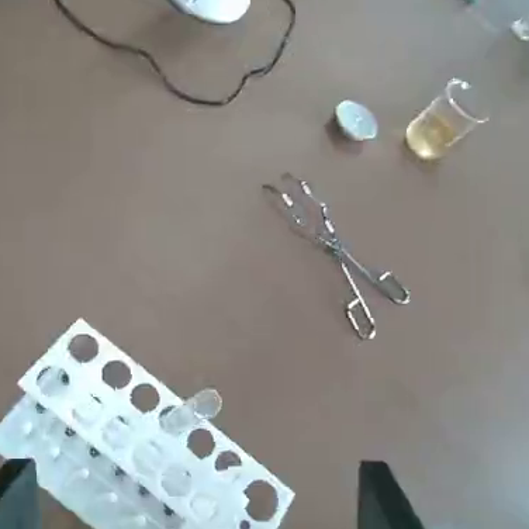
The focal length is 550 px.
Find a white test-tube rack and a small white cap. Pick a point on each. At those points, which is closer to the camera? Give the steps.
White test-tube rack: pixel (138, 459), depth ≈ 39.9 cm
Small white cap: pixel (355, 118), depth ≈ 78.4 cm
Depths: 39.9 < 78.4
Closer to the camera: white test-tube rack
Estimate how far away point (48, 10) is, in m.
0.668
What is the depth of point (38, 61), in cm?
63.1
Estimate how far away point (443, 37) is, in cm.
102.3
